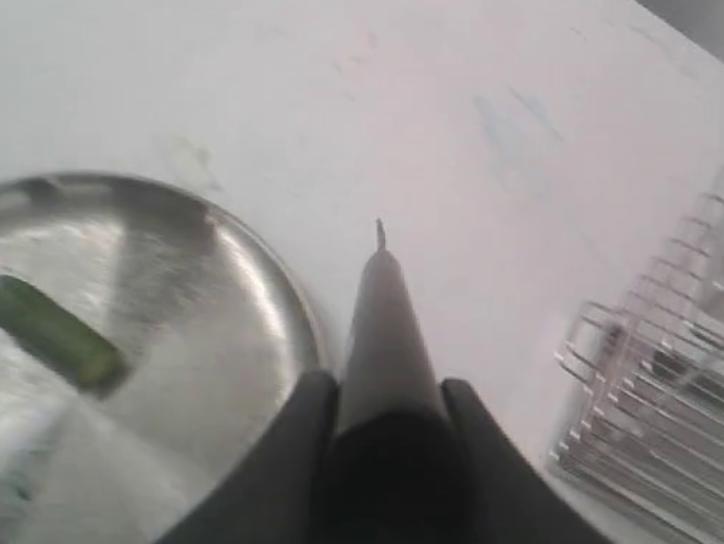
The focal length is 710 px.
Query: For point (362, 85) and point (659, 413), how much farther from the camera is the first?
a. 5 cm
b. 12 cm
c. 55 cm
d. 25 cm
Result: b
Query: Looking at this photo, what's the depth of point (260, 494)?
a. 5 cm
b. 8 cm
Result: b
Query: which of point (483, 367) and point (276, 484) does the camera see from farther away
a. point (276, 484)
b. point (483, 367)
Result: b
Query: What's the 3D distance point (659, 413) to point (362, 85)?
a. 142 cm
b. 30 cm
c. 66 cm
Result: b
